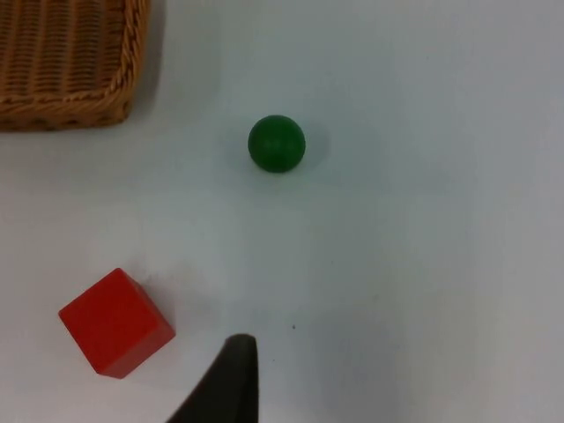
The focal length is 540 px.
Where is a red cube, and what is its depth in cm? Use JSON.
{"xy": [116, 322], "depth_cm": 33.9}
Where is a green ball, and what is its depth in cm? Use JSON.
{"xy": [276, 142], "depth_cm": 39.5}
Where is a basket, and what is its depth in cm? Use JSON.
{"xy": [71, 62], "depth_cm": 44.2}
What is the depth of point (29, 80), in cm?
43.7
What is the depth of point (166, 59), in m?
0.47
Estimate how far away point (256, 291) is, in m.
0.39
